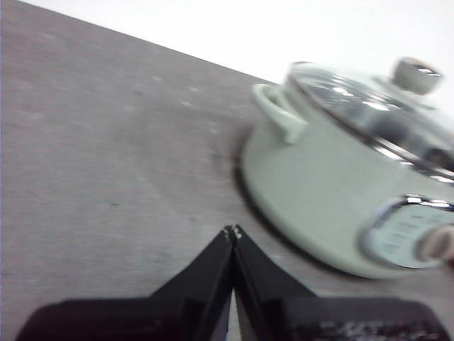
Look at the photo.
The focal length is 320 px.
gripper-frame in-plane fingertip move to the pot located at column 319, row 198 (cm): right: 7.7, down: 5.1
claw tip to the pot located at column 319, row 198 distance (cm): 17.1
